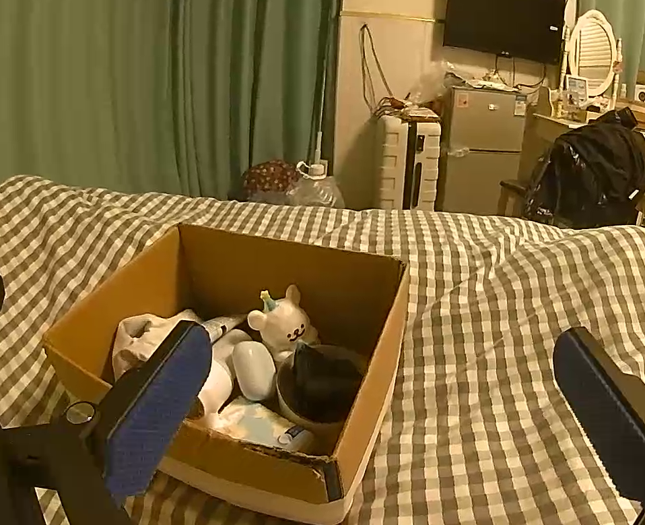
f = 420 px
### what is the distance from camera to pixel 547,232 minus the distance to pixel 424,441
(Unit: cm)
Around 24.9 centimetres.

### For this image, is pixel 375,205 less than 470 centimetres away from the camera? Answer yes or no.
Yes.

### Which is closest to the camera between pixel 460,49 and pixel 356,376?
Pixel 356,376.

### Estimate the distance that separates pixel 378,17 and pixel 424,441. (Unit: cm)
Around 218.9 centimetres.

### Report the depth value at pixel 369,371. (Unit: cm)
Around 22.2 centimetres.

### Tell me the distance from the camera to pixel 378,17. (Unit: cm)
Around 193.1 centimetres.

